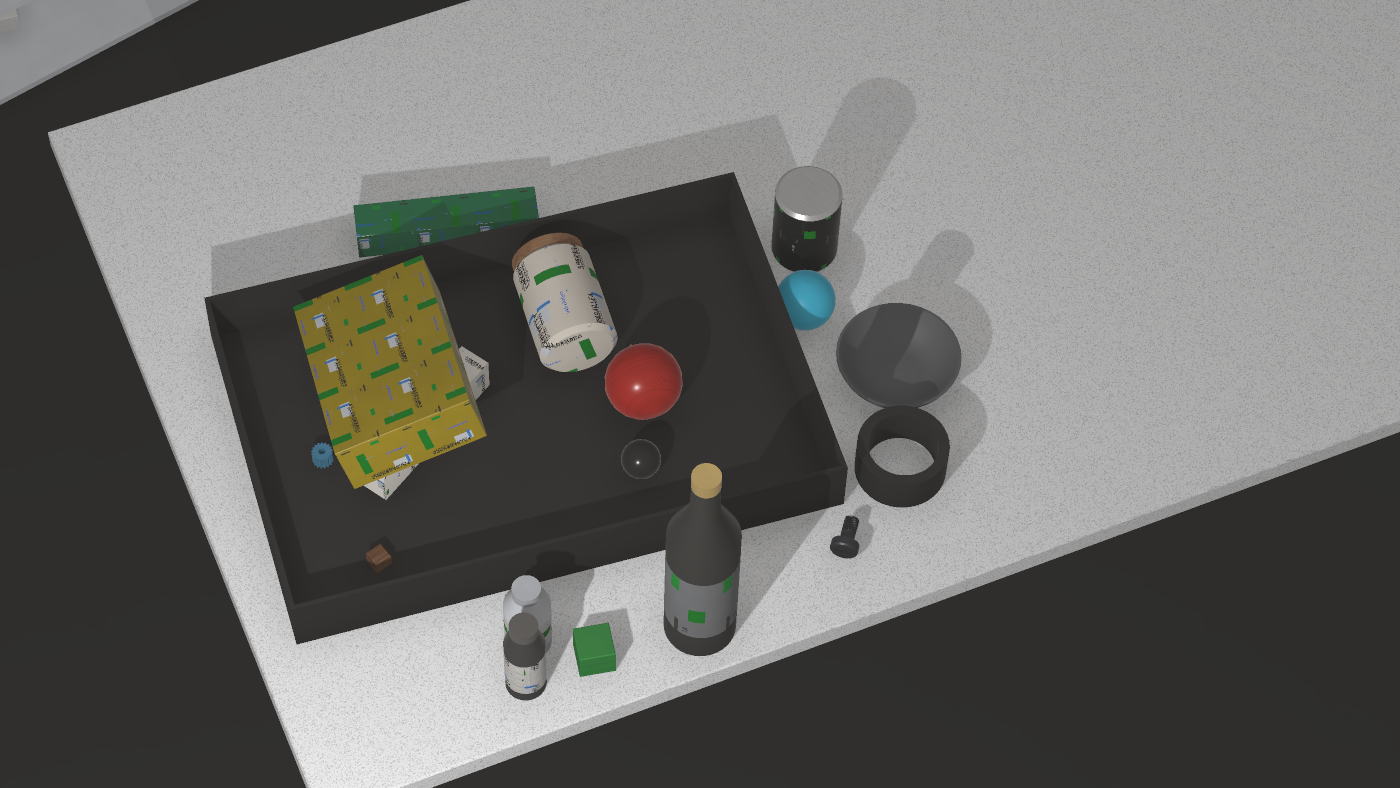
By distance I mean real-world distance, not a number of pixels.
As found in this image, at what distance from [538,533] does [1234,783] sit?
1.232 m

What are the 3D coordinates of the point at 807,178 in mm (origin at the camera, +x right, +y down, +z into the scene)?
(118, -236, 3744)

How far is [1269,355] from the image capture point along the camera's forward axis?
12.353 feet

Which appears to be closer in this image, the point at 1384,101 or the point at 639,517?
the point at 639,517

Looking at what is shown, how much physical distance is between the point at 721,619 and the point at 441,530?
0.333 meters

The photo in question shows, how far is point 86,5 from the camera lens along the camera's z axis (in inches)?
198.90

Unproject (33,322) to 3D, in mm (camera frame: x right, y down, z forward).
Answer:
(-930, -100, 4763)

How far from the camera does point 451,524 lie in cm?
362.4

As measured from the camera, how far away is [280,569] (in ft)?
11.510

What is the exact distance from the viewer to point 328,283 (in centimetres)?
372.5

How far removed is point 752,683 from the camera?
448.6 cm

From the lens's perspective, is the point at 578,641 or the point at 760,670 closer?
the point at 578,641

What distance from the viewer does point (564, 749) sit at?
14.529 ft

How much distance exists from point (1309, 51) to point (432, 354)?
1.135m

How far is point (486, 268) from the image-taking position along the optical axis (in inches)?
149.32

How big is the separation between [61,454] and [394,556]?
1.186 m

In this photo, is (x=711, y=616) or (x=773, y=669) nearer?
(x=711, y=616)
